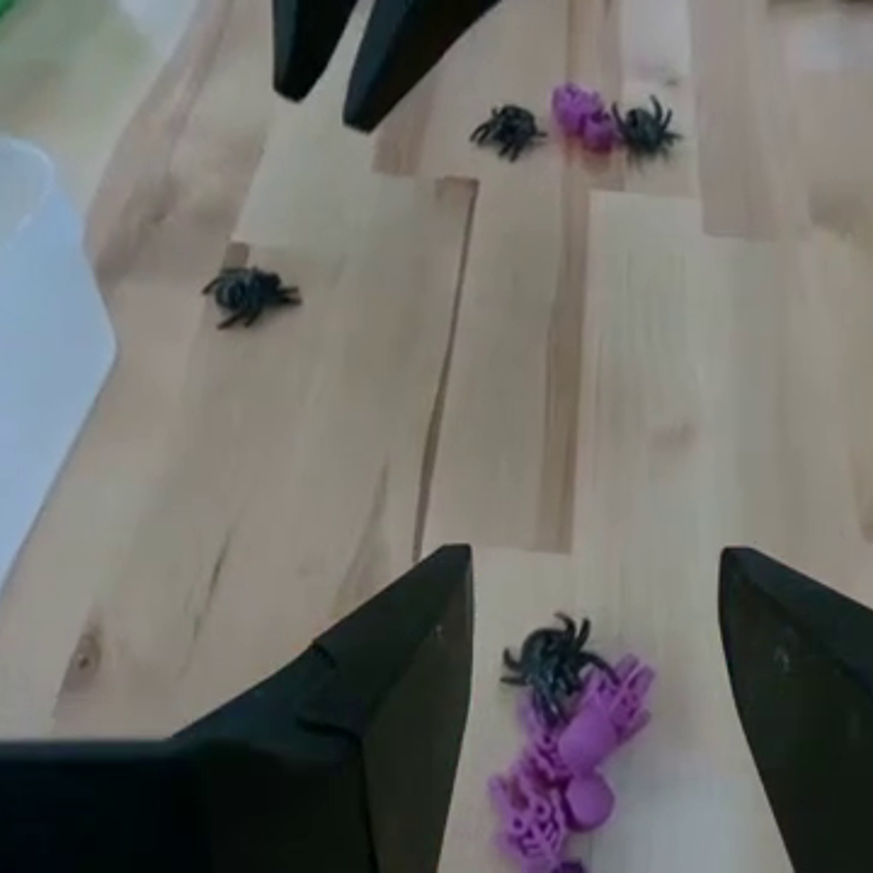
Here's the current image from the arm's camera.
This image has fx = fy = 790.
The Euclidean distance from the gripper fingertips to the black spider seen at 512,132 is 258 mm.
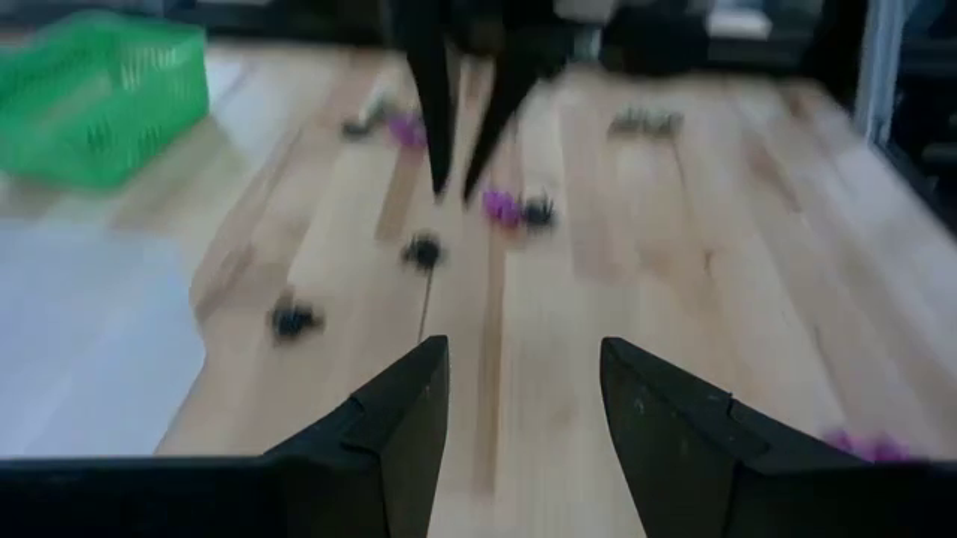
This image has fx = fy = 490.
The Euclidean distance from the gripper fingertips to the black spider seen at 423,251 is 208 mm.
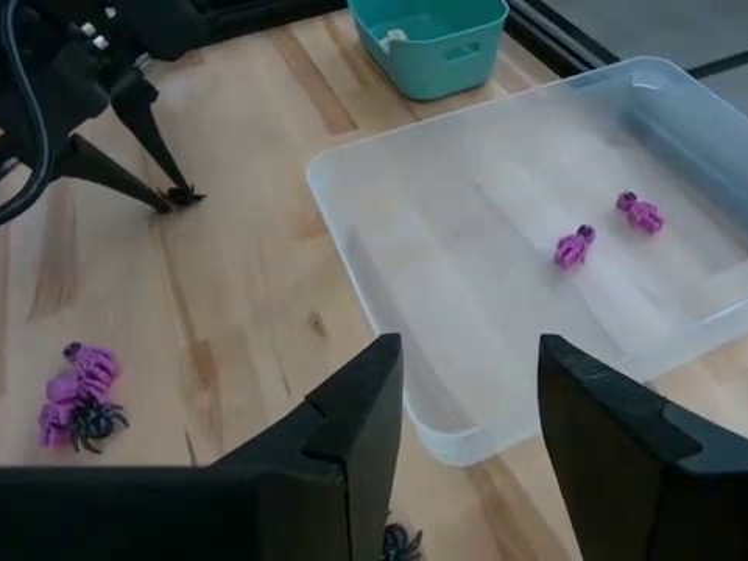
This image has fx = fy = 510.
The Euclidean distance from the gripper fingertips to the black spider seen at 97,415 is 241 mm.
